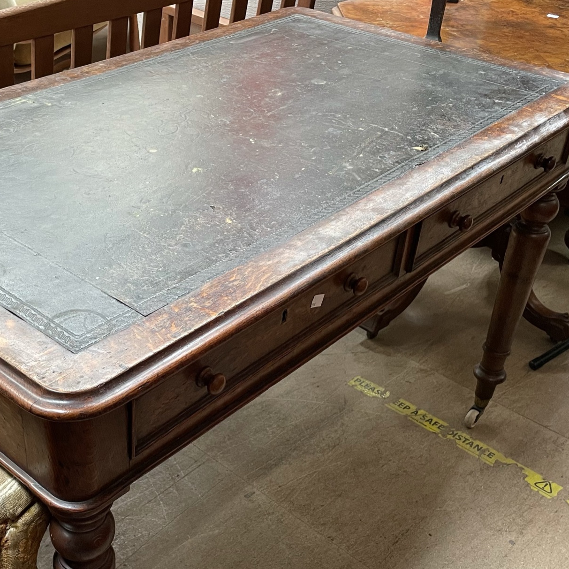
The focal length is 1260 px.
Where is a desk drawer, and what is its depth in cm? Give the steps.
Location: (261, 342)
Endpoints: (132, 431), (404, 240)
Apparent size = √((404 − 132)² + (431 − 240)²) = 332 px
Physical size ≈ 43.3 cm
Depth = focal length × physical size ÷ apparent size = 1260 × 43.3 ÷ 332 = 164.3 cm
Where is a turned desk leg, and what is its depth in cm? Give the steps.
Location: (512, 296)
Endpoints: (471, 427), (550, 192)
Apparent size = √((550 − 471)² + (427 − 192)²) = 248 px
Physical size ≈ 47.2 cm
Depth = focal length × physical size ÷ apparent size = 1260 × 47.2 ÷ 248 = 239.8 cm
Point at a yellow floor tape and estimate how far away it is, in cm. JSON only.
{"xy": [481, 451], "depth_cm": 256.3}
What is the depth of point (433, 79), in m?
2.152
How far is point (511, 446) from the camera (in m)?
2.574
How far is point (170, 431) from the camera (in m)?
1.570
